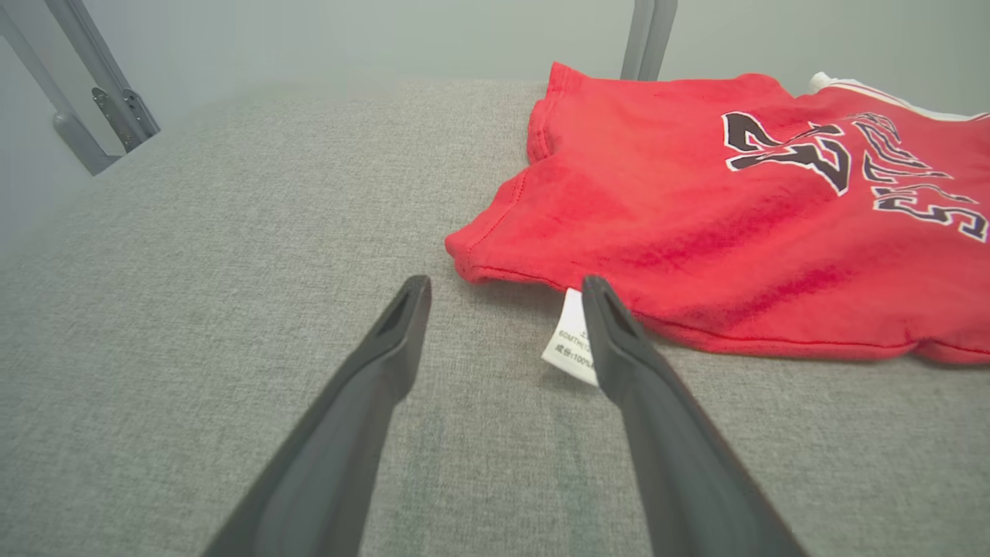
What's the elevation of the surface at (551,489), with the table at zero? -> Roughly 0.0 centimetres
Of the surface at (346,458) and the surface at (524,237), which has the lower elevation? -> The surface at (524,237)
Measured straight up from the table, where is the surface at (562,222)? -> Roughly 2.5 centimetres
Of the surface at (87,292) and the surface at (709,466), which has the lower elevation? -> The surface at (87,292)
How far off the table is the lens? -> Roughly 14.5 centimetres
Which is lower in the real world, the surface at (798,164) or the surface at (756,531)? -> The surface at (798,164)
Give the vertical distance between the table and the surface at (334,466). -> Roughly 7.6 centimetres
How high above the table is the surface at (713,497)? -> Roughly 8.1 centimetres
